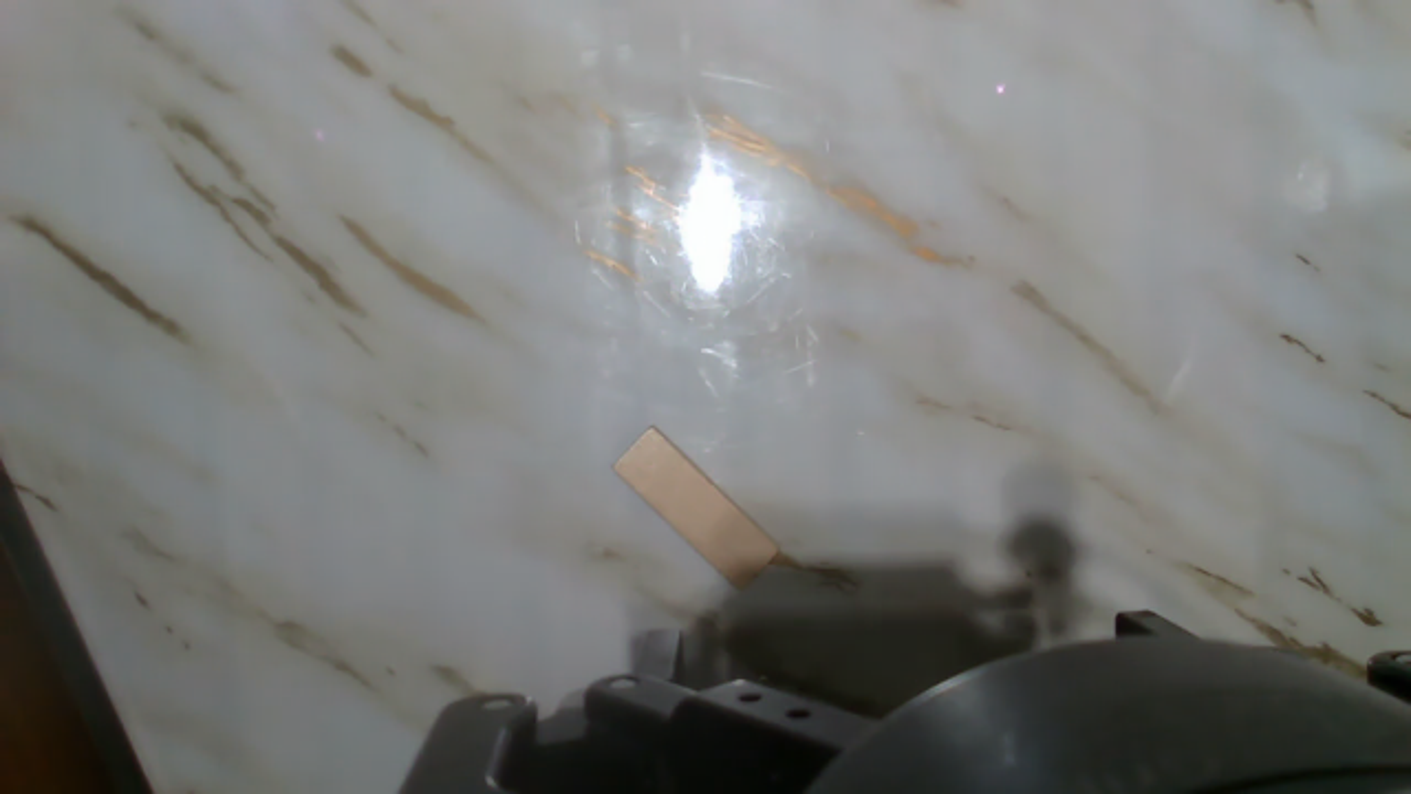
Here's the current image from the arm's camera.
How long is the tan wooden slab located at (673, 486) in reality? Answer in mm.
I'd guess 76 mm.
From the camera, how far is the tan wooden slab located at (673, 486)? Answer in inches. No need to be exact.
The depth is 17 in.
